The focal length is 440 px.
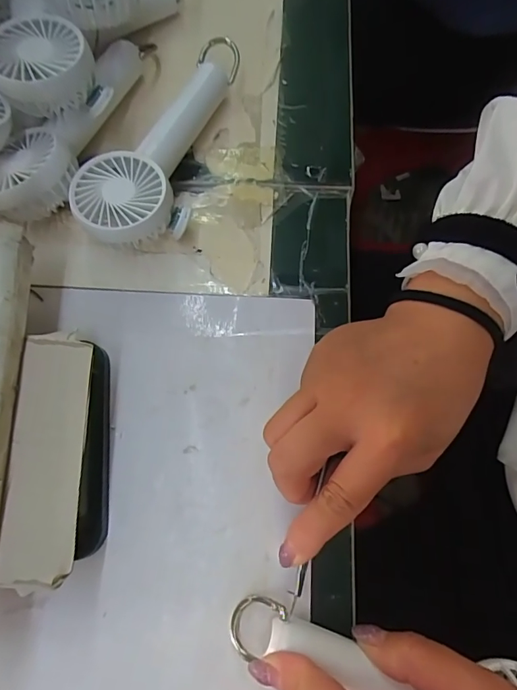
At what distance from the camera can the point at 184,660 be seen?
0.221 metres

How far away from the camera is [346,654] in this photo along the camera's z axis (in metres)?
0.203

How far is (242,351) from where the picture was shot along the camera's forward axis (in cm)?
26.4

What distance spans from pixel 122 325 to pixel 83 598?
0.150m

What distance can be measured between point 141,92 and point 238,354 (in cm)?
21.1

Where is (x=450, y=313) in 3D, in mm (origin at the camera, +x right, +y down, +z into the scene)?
(96, -16, 220)

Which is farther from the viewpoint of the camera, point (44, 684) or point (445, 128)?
point (445, 128)

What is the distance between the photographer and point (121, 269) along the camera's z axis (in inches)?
10.95

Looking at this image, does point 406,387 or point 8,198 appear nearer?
point 406,387

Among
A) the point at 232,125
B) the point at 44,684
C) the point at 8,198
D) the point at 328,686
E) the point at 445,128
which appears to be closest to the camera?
the point at 328,686

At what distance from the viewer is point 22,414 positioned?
0.225 meters

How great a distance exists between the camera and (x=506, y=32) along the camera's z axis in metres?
0.465

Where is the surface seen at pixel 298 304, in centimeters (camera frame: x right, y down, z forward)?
(2.4, -2.5, 27.1)

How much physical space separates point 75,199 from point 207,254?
82 millimetres

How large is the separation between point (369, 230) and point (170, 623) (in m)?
1.012

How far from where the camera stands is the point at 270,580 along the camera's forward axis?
0.229 meters

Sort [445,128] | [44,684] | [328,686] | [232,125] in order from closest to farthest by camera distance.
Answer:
1. [328,686]
2. [44,684]
3. [232,125]
4. [445,128]

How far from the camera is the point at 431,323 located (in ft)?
0.725

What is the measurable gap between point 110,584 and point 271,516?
0.301 ft

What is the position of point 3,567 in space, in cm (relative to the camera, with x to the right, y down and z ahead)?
(-11.6, 10.2, 20.1)

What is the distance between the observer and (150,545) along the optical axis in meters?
0.238

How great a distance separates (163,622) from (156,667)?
0.066ft

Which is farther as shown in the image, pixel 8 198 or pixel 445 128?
pixel 445 128
